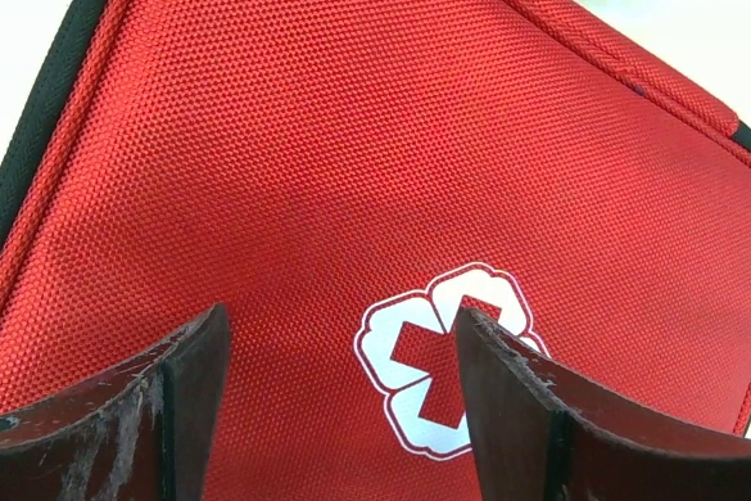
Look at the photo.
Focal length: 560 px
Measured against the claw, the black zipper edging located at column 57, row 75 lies left.
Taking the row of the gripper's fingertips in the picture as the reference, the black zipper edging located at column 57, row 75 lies above it.
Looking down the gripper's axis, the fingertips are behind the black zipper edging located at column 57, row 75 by 2.8cm.
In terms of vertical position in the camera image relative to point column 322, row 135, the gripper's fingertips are further down.
